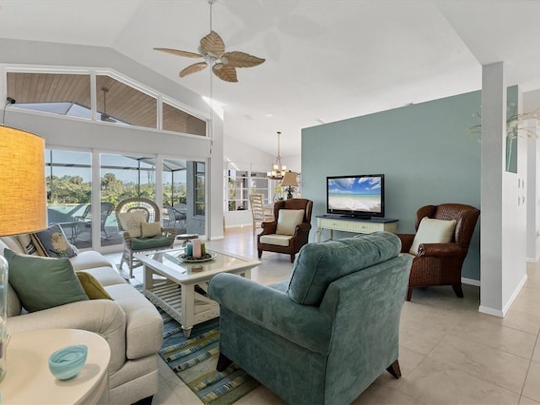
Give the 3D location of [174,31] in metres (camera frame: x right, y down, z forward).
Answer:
(-1.45, -2.59, 4.32)

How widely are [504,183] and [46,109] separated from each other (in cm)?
652

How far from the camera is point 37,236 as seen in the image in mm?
2658

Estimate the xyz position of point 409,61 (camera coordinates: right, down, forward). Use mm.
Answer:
(1970, -1997, 4063)

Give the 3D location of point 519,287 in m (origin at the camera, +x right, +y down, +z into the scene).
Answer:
(3.04, 1.03, 3.51)

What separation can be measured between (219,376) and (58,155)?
4992 millimetres

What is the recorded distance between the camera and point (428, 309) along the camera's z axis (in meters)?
2.95

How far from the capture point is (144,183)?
19.7 feet

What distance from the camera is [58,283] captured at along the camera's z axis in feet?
4.68

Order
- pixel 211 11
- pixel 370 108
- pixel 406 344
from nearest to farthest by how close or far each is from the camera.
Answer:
pixel 406 344
pixel 211 11
pixel 370 108

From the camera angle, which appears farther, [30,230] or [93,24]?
[93,24]

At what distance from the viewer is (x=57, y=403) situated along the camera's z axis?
772mm

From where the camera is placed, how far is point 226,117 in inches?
297

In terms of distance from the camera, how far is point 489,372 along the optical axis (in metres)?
1.94

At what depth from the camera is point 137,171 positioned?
591cm

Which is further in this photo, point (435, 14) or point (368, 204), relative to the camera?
point (368, 204)

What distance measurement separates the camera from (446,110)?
13.2 ft

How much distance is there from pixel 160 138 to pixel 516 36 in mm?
5682

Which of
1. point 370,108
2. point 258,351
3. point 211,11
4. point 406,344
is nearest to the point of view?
point 258,351

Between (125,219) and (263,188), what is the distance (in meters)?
6.62

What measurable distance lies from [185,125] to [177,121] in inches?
8.5

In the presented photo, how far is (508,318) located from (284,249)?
2.83 metres

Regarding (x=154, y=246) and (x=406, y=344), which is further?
(x=154, y=246)
